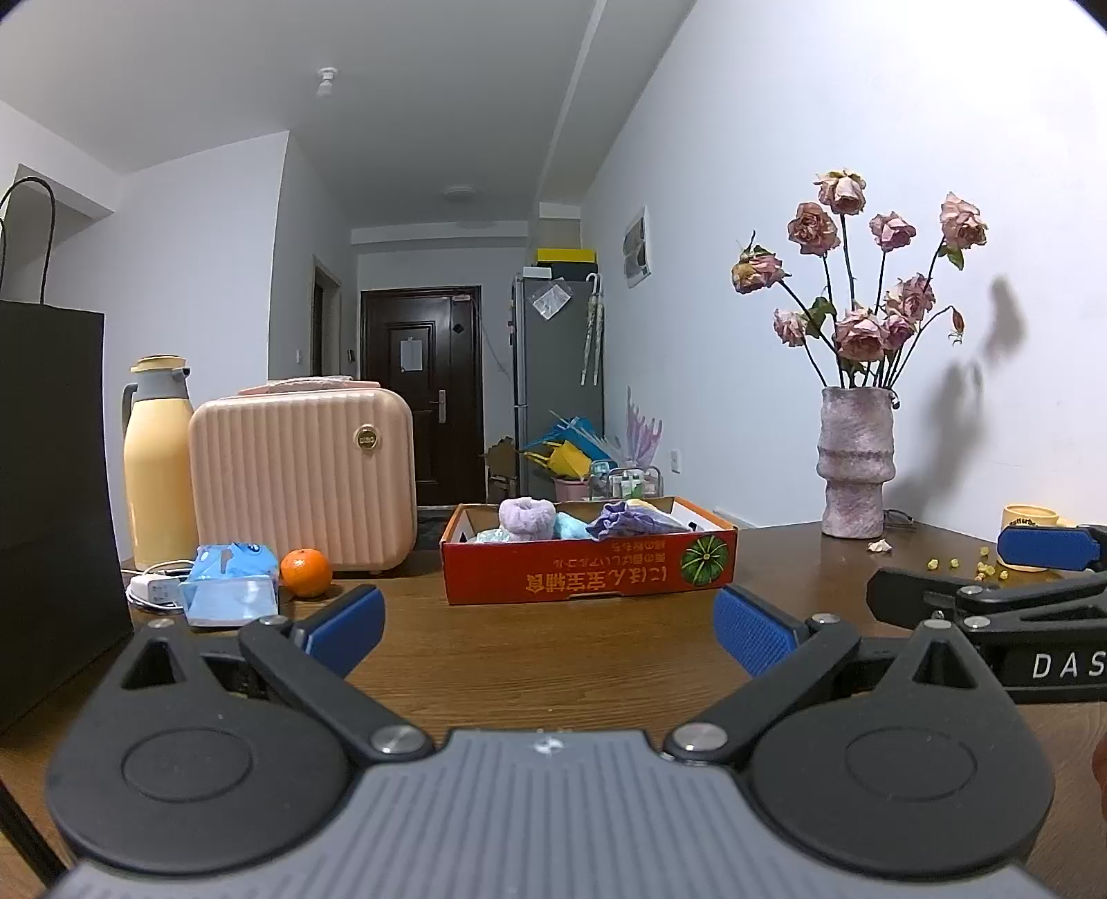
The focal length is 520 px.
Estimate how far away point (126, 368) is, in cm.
231.7
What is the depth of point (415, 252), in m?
4.60
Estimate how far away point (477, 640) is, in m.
0.45
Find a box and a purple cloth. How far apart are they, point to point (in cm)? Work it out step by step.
Box: at (659, 563), depth ≈ 54.5 cm
Purple cloth: at (620, 519), depth ≈ 50.7 cm
Gap in the image plane ≈ 7.1 cm
Depth gap = 54.5 - 50.7 = 3.8 cm
Total distance = sqrt(gap in the image plane^2 + depth gap^2) = sqrt(7.1^2 + 3.8^2) = 8.1 cm
